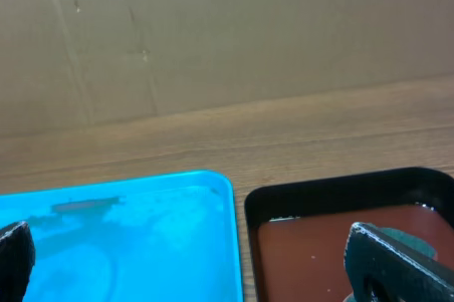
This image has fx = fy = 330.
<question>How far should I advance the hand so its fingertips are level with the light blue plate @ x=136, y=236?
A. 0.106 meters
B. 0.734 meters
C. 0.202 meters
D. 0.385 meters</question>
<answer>C</answer>
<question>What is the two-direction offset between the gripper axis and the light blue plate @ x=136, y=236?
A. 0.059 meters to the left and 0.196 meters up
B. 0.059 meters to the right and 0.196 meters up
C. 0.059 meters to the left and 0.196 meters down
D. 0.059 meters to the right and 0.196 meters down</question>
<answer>C</answer>
